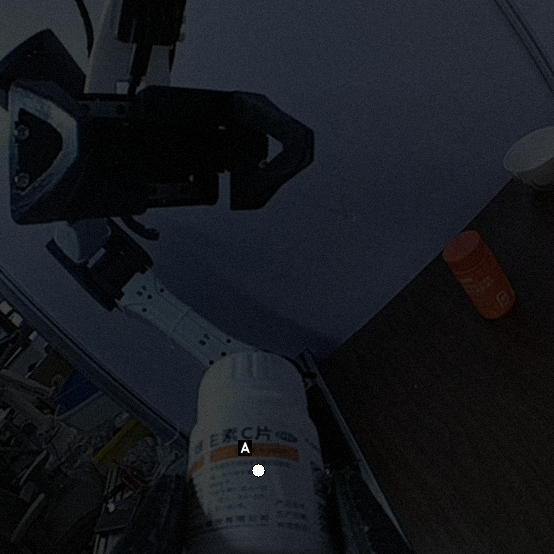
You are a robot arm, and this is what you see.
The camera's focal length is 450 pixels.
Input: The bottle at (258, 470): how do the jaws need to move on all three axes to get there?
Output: Left: 0.1 inches / up: 0.6 inches / back: 0.2 inches
